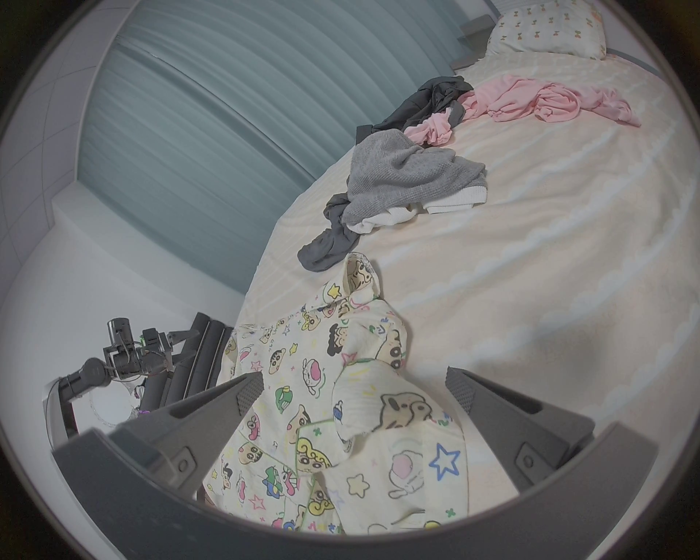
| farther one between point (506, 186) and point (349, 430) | point (506, 186) |
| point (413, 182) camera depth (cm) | 23 |
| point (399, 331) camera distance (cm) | 17 |
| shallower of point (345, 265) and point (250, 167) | point (345, 265) |
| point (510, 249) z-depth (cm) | 14 |
